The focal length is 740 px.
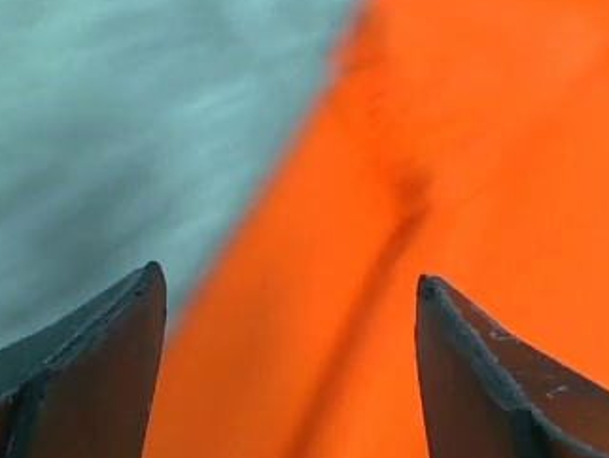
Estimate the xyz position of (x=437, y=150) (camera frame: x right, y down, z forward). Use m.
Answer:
(0.062, -0.037, 0.343)

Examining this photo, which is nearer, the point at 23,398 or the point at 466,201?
the point at 23,398

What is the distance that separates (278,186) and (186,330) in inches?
2.73

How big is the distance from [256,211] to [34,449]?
0.209 meters

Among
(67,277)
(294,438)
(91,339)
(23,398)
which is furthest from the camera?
(294,438)

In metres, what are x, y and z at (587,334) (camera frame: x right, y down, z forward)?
(0.139, 0.051, 0.362)

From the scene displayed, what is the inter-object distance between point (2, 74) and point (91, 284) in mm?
80

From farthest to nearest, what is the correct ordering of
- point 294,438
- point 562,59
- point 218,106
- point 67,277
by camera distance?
point 562,59 → point 218,106 → point 294,438 → point 67,277

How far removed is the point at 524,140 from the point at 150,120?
193mm

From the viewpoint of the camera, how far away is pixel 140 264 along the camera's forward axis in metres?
0.266

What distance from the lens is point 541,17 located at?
39.2 cm

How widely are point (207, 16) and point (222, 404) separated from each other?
6.11 inches

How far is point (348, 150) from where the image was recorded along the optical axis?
317mm

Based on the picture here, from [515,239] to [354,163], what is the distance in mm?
94

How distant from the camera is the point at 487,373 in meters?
0.093

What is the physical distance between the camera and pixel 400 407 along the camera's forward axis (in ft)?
0.988

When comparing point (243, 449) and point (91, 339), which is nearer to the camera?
point (91, 339)

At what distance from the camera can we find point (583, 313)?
36.4 cm

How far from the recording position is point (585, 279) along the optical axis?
370 millimetres

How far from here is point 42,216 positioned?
0.254 m

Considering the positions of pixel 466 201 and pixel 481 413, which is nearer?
pixel 481 413

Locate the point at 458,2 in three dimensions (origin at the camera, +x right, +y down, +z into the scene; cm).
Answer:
(7.8, -11.5, 37.0)

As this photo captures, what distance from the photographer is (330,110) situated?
1.048ft
